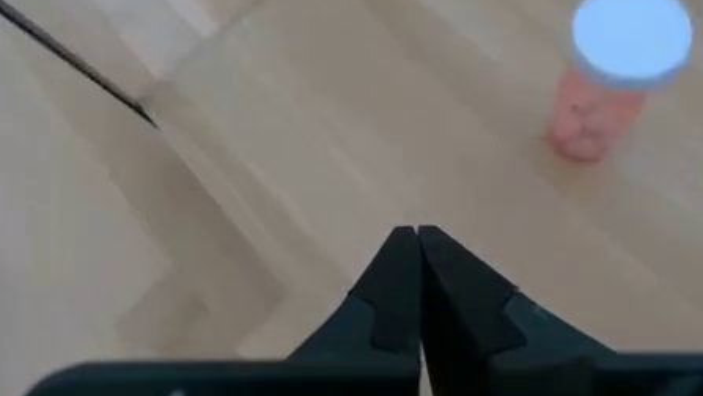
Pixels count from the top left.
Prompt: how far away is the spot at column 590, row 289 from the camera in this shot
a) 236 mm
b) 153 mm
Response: b)

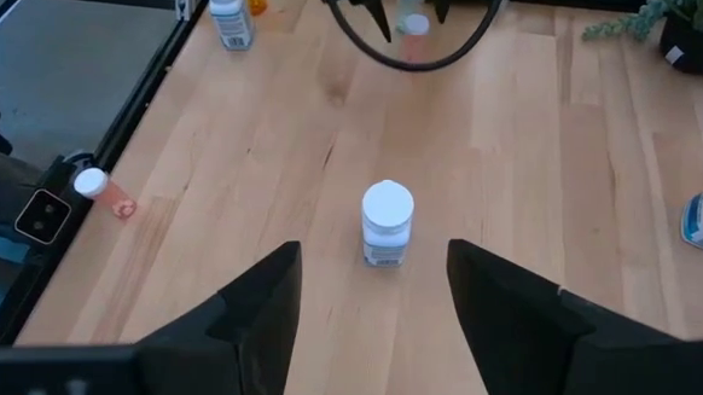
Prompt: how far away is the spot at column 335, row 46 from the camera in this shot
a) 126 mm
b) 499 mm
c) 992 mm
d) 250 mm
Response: b)

